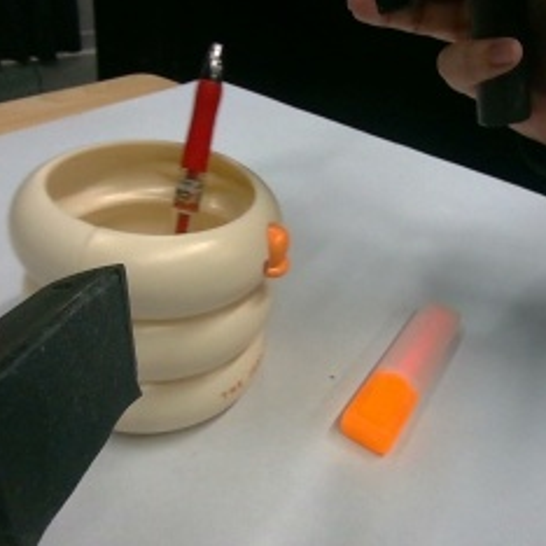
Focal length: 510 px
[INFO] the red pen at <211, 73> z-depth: 21.6 centimetres
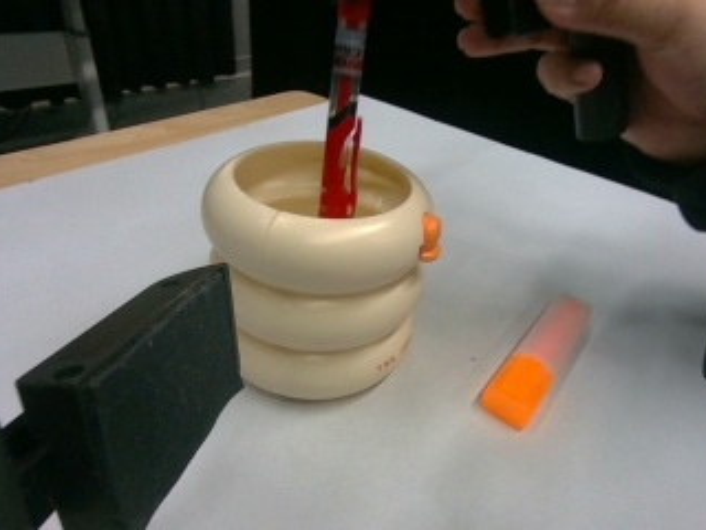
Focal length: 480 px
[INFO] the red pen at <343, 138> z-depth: 20.0 centimetres
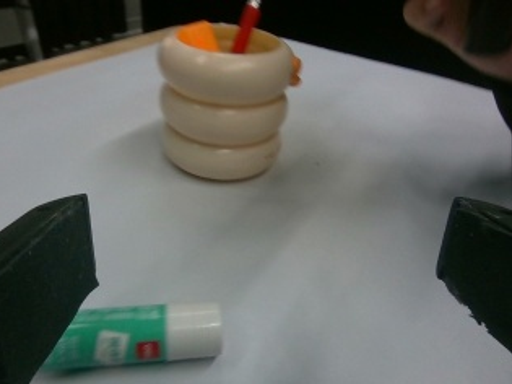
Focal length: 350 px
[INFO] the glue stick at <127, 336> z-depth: 15.4 centimetres
